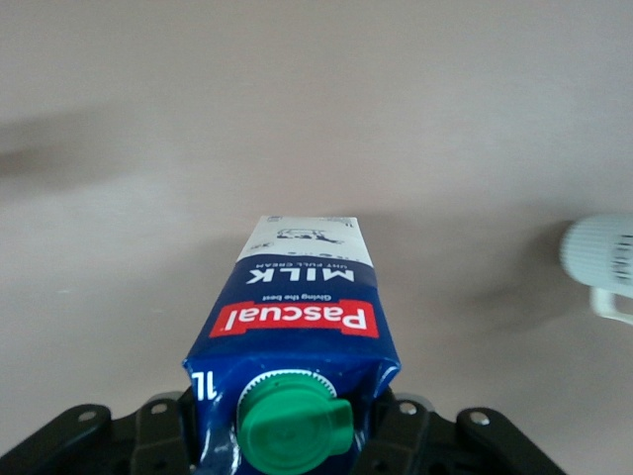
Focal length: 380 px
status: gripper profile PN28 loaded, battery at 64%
<question>Report the depth value at the cup located at <597, 252>. Roughly is fine.</question>
<answer>approx. 35 centimeters</answer>
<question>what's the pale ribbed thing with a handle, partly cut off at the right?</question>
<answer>it's a mug with some dark lettering on it.</answer>
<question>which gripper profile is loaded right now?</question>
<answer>the loaded gripper profile is PN28.</answer>
<question>Of the milk located at <297, 317> and point <244, 147>, which sits deeper in the scene?</question>
<answer>point <244, 147></answer>
<question>Along the viewing direction, how far away is point <439, 421>? Roughly is fine.</question>
<answer>approx. 11 centimeters</answer>
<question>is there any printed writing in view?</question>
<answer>yes, there is</answer>
<question>the depth at point <67, 432>? Roughly is fine.</question>
<answer>approx. 10 centimeters</answer>
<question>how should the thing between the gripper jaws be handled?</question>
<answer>hold it gently but securely and keep it upright so you don't crush it or spill anything.</answer>
